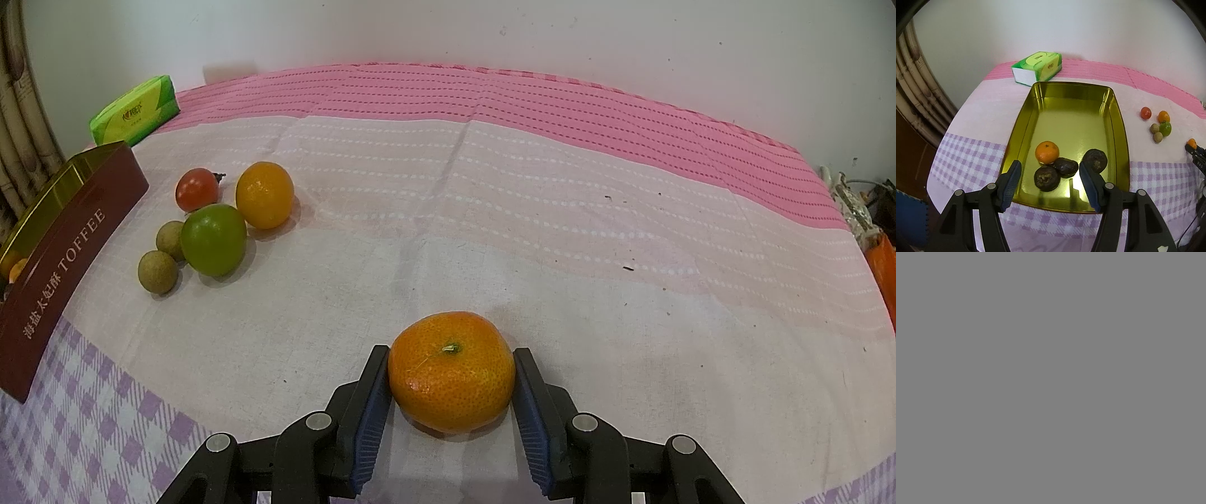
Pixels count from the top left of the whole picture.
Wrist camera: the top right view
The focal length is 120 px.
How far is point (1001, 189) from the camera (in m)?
0.072
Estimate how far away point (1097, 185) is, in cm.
7.6
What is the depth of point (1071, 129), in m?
0.231
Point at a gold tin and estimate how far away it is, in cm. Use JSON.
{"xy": [1119, 124], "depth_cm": 18.6}
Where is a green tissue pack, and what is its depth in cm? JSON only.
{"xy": [1037, 66], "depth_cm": 27.6}
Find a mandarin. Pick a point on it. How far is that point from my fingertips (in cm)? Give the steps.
Where the fingertips would meet: pixel (1050, 162), depth ≈ 13.1 cm
Mandarin: pixel (1047, 152), depth ≈ 17.7 cm
Ahead = object depth − fingertip depth = 17.7 − 13.1 = 4.6 cm
Right of the fingertips ≈ -0.4 cm
Down from the fingertips ≈ -0.4 cm
Total distance = √(ahead² + right² + down²) = √(4.6² + (-0.4)² + (-0.4)²) = 4.6 cm
